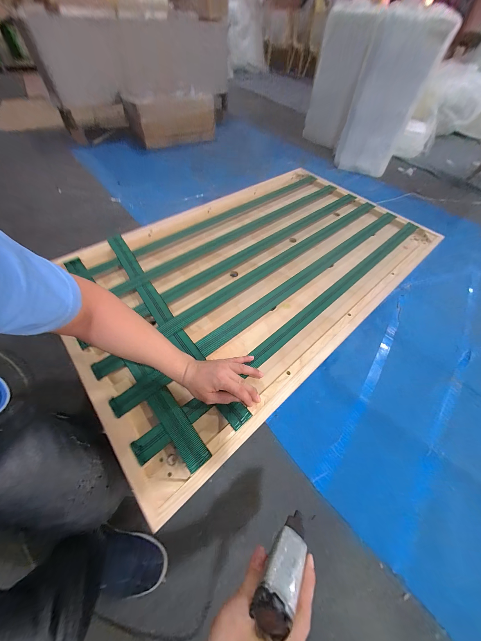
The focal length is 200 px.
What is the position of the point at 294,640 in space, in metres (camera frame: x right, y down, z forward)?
(0.060, 0.354, 0.225)

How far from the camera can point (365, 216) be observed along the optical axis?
2.789ft

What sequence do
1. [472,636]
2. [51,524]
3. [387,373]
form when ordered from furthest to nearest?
[387,373]
[472,636]
[51,524]

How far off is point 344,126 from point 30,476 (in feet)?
8.579

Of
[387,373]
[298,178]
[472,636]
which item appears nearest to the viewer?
[472,636]

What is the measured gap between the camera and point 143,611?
504mm

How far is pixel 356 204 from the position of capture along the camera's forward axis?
90.2cm

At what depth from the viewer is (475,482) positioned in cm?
68.5

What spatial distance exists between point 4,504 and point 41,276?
35.1cm

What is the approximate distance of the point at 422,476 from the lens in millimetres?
692

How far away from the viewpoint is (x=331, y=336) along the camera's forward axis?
52.4 cm

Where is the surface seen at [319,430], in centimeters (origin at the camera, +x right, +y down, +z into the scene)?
(28.8, 40.3, 74.5)

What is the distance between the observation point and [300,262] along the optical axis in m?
0.699

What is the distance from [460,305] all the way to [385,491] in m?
1.103

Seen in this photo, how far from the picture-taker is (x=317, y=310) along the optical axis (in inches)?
23.01

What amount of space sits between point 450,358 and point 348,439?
0.659m

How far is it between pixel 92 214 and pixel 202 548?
198.7 centimetres

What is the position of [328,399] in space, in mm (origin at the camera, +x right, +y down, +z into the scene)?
(353, 315, 817)

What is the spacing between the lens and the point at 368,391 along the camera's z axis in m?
0.856

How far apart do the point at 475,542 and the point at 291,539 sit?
77.5cm

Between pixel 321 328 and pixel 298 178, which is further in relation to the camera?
pixel 298 178

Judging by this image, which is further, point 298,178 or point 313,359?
point 298,178

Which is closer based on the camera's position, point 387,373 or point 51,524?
point 51,524
